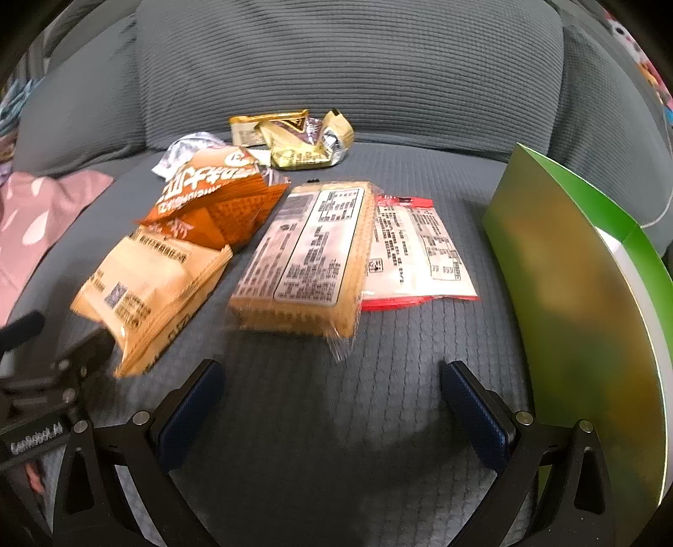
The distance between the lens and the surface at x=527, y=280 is 0.114 metres.
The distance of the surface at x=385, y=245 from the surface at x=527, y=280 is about 0.085 metres.
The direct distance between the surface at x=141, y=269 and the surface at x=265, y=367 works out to 0.083 metres.
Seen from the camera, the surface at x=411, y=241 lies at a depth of 0.142 metres.
